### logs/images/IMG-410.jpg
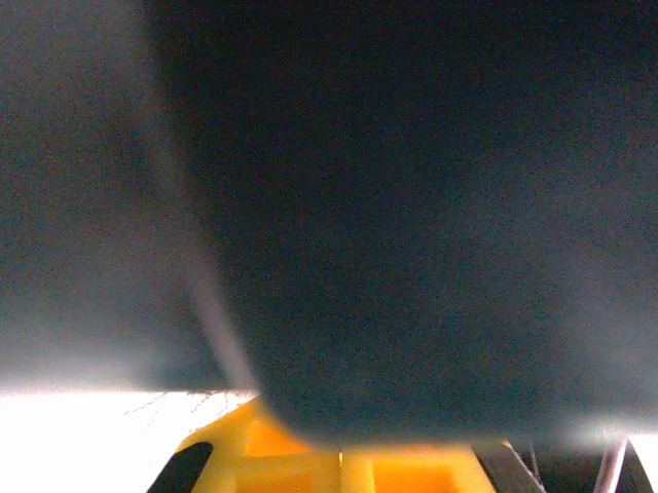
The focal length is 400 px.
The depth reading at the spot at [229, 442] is 63 mm.
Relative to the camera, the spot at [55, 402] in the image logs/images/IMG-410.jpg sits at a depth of 94 mm.
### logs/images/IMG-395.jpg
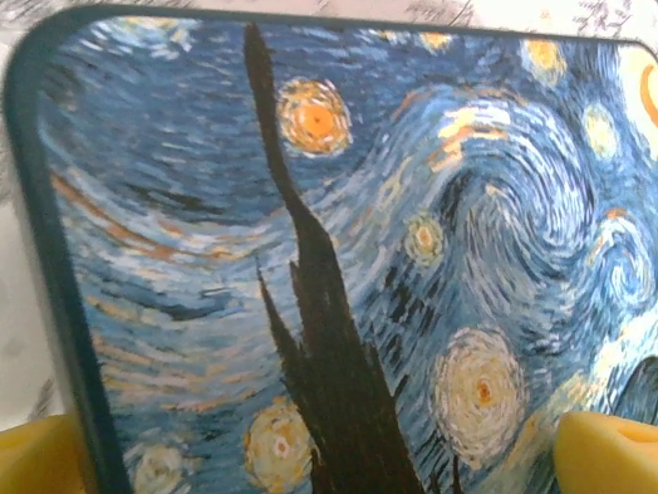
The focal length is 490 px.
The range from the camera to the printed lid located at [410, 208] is 85 mm.
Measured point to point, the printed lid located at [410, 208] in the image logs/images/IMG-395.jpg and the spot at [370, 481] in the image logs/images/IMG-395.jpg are 44 mm apart.
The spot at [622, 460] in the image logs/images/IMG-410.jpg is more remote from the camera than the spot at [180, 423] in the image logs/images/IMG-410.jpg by 60 mm.
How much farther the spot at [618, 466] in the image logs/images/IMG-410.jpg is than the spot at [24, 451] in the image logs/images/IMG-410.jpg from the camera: 115 mm.
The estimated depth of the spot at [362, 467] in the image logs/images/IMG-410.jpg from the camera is 57 mm.
